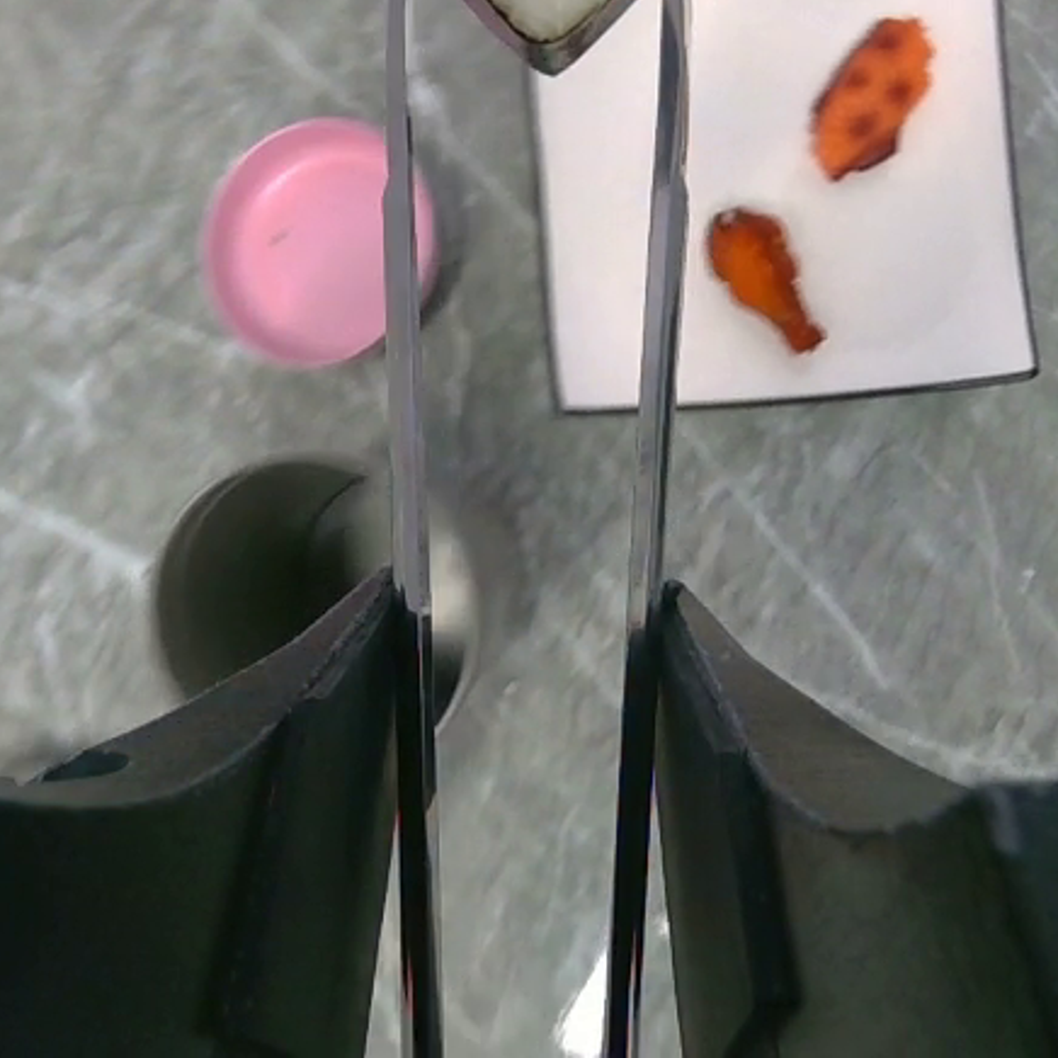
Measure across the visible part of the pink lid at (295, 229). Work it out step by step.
Real size ≈ 10.9 cm
Edge pixels: (293, 365), (297, 125)
Apparent size = √((297 - 293)² + (365 - 125)²) = 240 px
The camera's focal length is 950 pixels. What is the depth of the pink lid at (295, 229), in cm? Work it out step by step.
Distance = focal length · real size / apparent size = 950 · 10.9 / 240 = 43.1 cm
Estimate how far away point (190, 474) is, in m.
0.45
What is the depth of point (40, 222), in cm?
45.9
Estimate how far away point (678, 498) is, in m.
0.45
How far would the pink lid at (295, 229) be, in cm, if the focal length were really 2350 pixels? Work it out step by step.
Distance = focal length · real size / apparent size = 2350 · 10.9 / 240 = 106.7 cm
